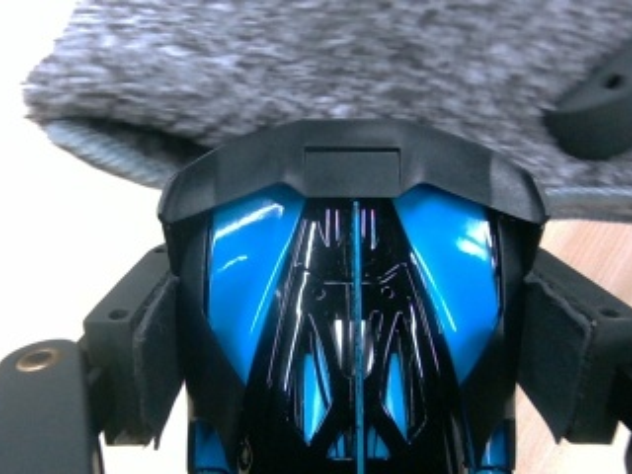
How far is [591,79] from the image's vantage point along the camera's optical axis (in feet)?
0.254

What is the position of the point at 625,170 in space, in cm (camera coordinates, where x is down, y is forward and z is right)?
(-1.3, 8.6, 6.1)

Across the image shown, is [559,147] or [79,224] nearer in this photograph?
[559,147]

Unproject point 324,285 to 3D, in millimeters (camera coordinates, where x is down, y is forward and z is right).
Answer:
(8, 73, 1)

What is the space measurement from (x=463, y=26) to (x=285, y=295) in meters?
0.066

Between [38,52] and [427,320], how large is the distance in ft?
1.042

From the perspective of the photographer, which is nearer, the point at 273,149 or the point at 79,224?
the point at 273,149

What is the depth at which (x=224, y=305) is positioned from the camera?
72mm

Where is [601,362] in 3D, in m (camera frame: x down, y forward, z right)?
(0.018, 0.062, 0.041)

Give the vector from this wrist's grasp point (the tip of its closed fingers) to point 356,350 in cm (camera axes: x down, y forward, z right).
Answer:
(1.2, -4.2, 0.1)

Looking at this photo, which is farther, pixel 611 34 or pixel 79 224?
pixel 79 224

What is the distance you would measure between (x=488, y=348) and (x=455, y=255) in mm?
17

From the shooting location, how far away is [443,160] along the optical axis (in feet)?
0.237

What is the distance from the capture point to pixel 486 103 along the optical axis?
88 millimetres

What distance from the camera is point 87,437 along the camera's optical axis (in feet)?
0.159

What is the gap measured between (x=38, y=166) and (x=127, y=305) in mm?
208

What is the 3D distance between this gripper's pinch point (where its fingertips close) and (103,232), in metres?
0.145

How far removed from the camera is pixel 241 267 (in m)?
0.073

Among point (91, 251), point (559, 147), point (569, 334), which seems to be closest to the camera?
point (569, 334)

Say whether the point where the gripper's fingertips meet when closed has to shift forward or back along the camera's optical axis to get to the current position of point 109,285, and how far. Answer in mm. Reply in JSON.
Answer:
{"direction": "forward", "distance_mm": 79}

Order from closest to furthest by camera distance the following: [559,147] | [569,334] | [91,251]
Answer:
[569,334] → [559,147] → [91,251]

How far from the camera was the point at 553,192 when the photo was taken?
0.088 metres

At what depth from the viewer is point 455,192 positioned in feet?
0.236

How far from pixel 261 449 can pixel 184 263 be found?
34mm

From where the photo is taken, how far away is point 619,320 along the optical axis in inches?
2.41

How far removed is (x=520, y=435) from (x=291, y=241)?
14.6 cm

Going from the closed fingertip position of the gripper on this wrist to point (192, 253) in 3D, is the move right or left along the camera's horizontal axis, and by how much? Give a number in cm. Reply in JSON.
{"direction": "left", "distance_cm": 2.7}
